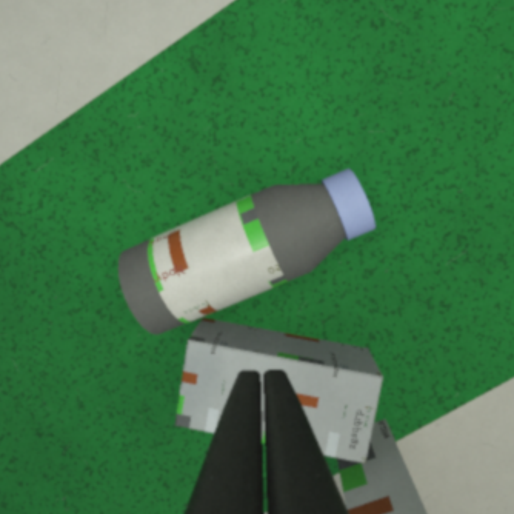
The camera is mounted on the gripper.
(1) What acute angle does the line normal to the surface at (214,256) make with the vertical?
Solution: about 10°
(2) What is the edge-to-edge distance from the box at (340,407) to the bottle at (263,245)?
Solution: about 0.5 cm
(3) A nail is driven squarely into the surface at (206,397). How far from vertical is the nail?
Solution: about 0°
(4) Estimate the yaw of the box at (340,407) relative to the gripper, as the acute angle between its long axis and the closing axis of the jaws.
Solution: about 11°
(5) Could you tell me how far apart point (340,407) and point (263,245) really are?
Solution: about 8.1 cm
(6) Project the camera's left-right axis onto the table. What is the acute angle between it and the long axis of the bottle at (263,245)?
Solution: about 24°
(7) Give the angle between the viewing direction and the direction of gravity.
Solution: about 9°
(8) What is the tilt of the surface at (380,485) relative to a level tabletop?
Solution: about 90°
